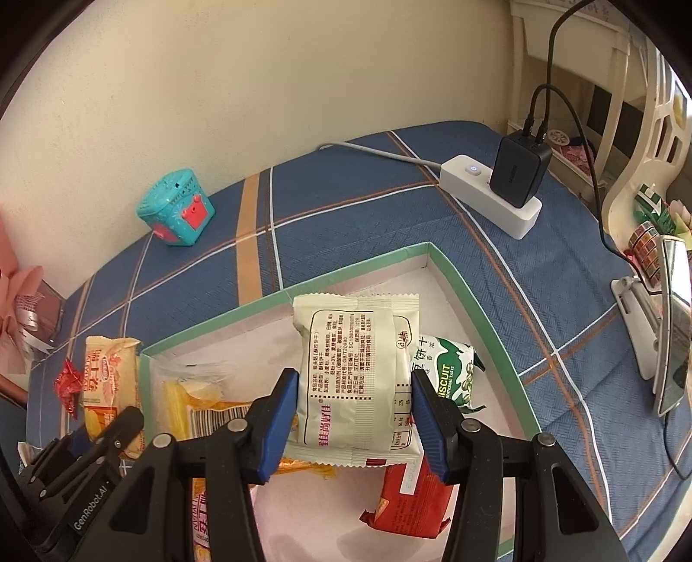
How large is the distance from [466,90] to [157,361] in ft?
1.933

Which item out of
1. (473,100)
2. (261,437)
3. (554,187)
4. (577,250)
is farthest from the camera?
(473,100)

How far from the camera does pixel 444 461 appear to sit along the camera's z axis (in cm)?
6.5

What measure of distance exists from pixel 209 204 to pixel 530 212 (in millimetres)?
391

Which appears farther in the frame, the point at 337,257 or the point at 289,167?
the point at 289,167

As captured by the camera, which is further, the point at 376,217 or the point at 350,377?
the point at 376,217

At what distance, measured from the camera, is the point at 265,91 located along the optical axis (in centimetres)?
26.5

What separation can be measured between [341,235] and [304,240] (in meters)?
0.038

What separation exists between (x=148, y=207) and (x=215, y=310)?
170mm

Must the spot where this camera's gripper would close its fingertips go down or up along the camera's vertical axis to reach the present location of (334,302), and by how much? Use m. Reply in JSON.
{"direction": "up", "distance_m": 0.038}

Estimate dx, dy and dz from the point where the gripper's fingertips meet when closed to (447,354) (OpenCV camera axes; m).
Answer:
(0.057, -0.007, 0.022)

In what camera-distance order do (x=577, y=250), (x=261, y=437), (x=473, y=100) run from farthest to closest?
(x=473, y=100) > (x=577, y=250) > (x=261, y=437)

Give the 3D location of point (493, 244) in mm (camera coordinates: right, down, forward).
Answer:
(135, -57, 223)

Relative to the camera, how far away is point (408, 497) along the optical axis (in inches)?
4.62

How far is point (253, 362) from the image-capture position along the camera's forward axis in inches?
8.07

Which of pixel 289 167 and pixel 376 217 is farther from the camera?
pixel 289 167

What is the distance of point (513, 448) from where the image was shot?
65 mm

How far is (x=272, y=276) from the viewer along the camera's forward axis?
244mm

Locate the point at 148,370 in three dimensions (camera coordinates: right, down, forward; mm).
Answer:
(-197, 64, 199)

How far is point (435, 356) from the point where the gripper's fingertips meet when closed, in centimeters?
5.4

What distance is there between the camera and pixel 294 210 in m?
0.286

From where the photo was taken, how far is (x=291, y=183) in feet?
1.050

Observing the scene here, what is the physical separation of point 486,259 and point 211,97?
0.398 meters

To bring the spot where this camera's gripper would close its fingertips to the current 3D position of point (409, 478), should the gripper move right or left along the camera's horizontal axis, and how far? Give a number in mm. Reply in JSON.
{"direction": "right", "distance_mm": 31}

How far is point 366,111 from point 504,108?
291 millimetres

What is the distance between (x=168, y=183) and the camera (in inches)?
9.87

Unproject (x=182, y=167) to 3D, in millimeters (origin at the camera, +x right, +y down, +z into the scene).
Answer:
(-259, -211, 309)
